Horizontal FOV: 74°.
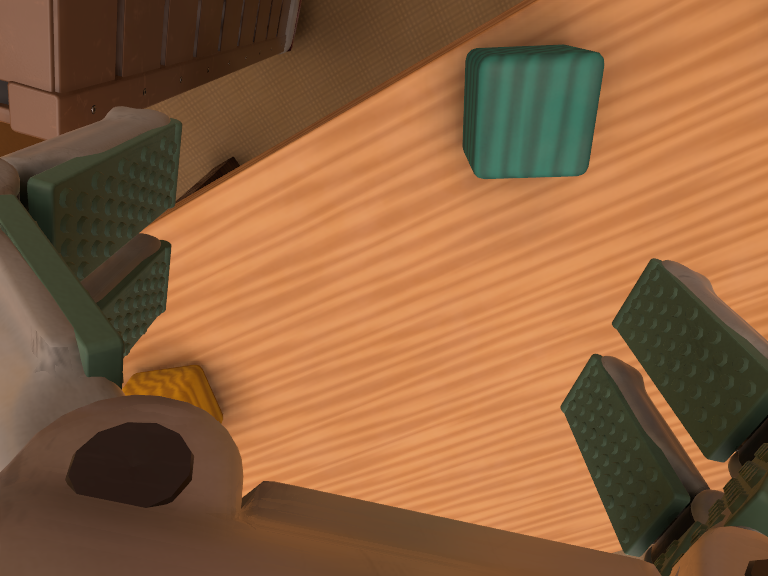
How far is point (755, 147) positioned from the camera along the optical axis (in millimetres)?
416

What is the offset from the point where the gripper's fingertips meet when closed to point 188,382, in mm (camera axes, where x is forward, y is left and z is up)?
(378, 198, -95)

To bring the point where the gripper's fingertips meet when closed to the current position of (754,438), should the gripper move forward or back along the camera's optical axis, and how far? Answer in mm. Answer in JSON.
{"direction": "back", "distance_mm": 39}

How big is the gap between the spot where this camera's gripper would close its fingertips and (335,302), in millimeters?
371

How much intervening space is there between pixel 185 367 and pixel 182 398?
4.9 cm

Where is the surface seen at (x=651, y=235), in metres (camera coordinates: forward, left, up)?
(0.455, -0.239, 0.047)

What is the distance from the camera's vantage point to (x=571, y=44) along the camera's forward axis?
1.256 feet

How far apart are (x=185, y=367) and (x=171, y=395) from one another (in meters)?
0.044

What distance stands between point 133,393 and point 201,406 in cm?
6.6

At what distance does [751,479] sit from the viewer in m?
0.063

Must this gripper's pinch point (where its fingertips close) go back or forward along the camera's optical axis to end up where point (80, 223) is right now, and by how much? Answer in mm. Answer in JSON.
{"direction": "back", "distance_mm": 49}

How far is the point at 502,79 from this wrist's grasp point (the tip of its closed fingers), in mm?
243

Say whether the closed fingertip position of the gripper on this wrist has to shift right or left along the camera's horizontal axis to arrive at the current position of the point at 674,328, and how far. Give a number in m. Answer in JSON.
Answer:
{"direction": "right", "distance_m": 0.059}

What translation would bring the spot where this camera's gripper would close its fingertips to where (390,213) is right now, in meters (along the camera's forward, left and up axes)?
(0.322, -0.002, 0.065)

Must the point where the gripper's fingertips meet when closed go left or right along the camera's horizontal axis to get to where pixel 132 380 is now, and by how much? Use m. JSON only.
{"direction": "left", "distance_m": 0.263}

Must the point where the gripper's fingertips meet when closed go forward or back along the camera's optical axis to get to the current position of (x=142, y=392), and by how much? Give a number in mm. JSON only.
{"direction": "forward", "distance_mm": 374}

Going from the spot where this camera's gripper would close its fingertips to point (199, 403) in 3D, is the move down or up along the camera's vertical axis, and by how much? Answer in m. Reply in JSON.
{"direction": "down", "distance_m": 0.118}

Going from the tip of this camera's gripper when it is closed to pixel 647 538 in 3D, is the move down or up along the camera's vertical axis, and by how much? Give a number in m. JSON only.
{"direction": "down", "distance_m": 0.053}

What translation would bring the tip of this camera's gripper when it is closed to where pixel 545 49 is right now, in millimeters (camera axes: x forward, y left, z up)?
(214, -105, 160)

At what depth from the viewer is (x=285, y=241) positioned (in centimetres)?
46.6
